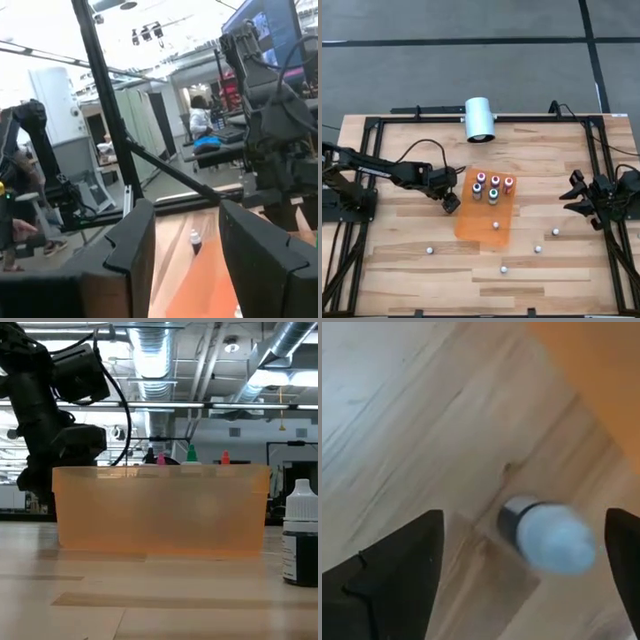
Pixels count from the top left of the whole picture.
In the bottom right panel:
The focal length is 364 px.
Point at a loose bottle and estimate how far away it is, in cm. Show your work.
Position in the image: (547, 534)
Endpoints: (539, 570), (554, 502)
Size in the image = √((554 − 539)² + (570 − 502)²) = 70 px
Real size ≈ 1.9 cm
Depth = focal length × real size ÷ size in the image = 364 × 1.9 ÷ 70 = 9.9 cm
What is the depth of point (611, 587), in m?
0.143
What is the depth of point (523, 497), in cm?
13.4
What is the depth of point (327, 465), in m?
0.120
